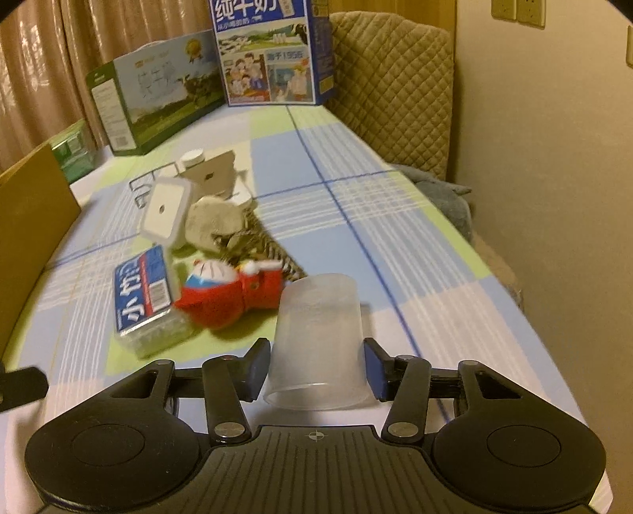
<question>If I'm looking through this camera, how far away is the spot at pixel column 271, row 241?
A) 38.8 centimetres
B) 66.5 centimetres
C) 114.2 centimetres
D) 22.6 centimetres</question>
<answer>D</answer>
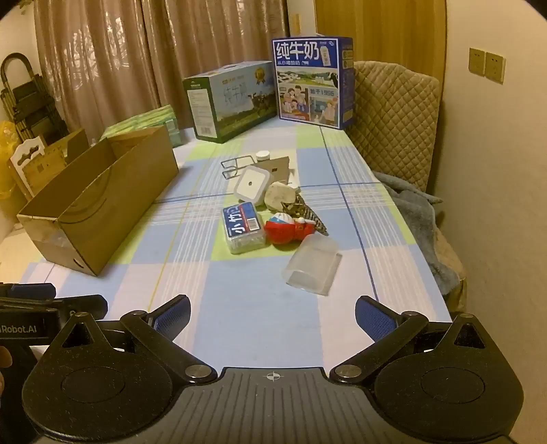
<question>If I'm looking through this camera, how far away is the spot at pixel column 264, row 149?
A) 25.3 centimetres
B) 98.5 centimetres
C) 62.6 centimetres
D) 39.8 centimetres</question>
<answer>C</answer>
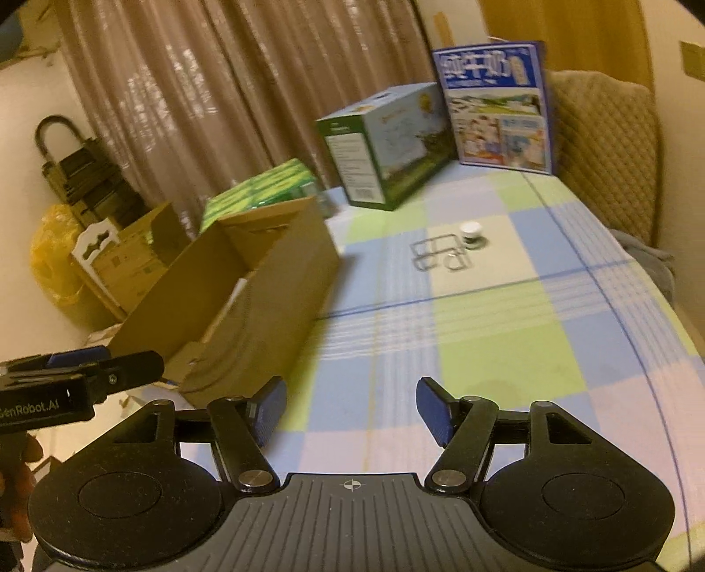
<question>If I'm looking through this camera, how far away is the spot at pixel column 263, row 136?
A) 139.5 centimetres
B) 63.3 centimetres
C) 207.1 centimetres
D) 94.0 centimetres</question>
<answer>A</answer>
